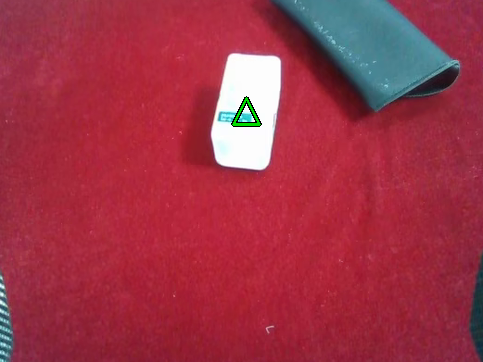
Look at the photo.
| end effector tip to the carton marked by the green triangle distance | 0.29 m. |
